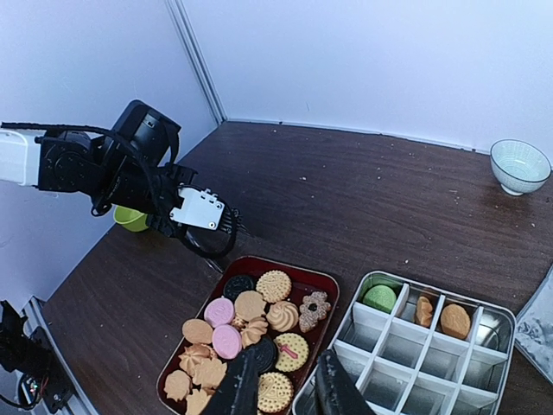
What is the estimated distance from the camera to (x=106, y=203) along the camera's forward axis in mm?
307

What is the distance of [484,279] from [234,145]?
1.960 ft

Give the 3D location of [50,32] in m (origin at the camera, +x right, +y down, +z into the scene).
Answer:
(-0.483, -0.362, 0.406)

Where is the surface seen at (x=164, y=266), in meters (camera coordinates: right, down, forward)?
(-0.200, 0.106, 0.471)

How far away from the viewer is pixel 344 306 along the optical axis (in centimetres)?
34.6

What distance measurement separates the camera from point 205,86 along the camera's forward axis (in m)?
0.78

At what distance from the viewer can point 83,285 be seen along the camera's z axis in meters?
0.48

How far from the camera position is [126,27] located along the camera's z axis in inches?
21.59

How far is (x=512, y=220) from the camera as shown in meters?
0.35

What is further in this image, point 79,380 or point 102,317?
point 102,317

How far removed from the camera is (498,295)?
0.947ft

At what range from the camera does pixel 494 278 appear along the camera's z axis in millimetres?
305

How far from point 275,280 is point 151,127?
248 mm

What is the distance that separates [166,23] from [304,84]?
41.0 cm

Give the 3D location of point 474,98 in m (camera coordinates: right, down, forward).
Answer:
(0.359, -0.198, 0.436)

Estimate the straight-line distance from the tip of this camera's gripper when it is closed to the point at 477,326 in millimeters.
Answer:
249

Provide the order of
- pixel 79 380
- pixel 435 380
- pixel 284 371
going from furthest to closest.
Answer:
pixel 79 380 > pixel 284 371 > pixel 435 380

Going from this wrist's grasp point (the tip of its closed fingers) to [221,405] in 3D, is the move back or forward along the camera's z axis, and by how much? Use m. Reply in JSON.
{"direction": "back", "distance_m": 0.033}

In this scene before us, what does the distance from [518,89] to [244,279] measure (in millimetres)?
560

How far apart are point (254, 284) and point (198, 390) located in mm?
164

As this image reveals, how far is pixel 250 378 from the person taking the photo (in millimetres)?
78

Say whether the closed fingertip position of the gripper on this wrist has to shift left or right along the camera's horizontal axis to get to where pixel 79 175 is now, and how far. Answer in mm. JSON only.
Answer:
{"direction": "left", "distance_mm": 220}

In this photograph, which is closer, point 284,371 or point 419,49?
point 284,371

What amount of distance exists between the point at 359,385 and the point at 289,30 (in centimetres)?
63.2

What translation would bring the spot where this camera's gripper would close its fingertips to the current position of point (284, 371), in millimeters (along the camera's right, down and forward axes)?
(3, 134, 205)

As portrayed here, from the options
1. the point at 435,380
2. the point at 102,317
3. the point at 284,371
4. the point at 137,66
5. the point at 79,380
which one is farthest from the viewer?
the point at 137,66
